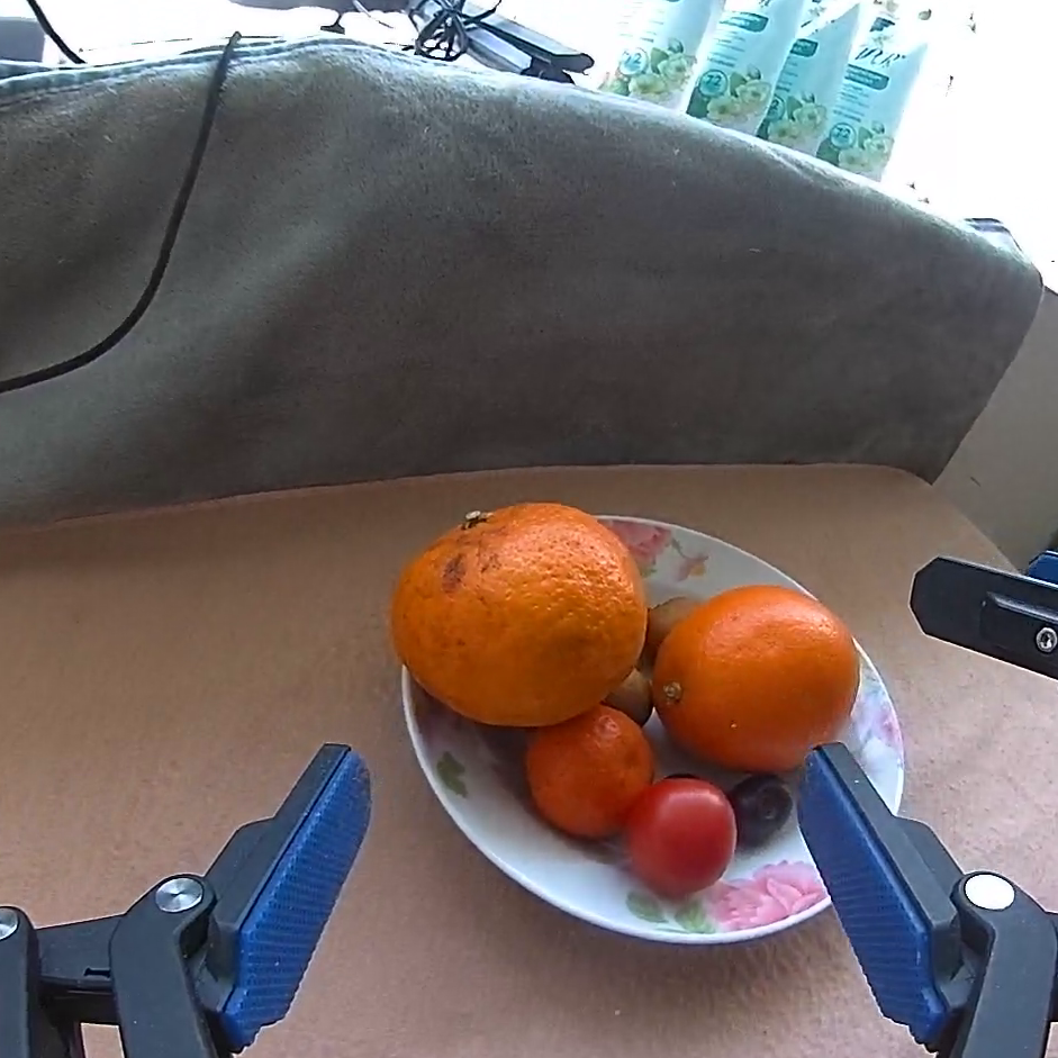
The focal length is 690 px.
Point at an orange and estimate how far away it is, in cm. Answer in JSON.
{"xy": [518, 616], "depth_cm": 17.0}
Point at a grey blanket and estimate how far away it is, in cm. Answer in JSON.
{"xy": [425, 265], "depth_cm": 22.6}
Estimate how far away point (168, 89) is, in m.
0.158
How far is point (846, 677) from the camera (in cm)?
21.4
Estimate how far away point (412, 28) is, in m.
0.317
